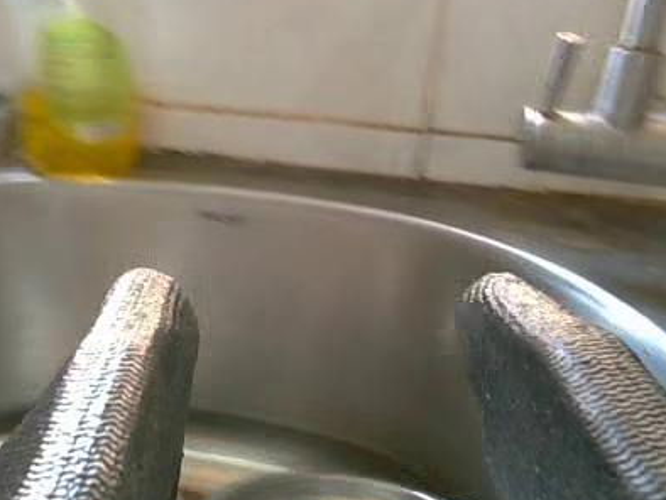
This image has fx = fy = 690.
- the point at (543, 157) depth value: 34 cm
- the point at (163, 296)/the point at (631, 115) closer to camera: the point at (163, 296)
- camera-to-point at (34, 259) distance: 43 cm
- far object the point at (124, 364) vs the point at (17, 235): the point at (17, 235)
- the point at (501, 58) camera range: 44 cm
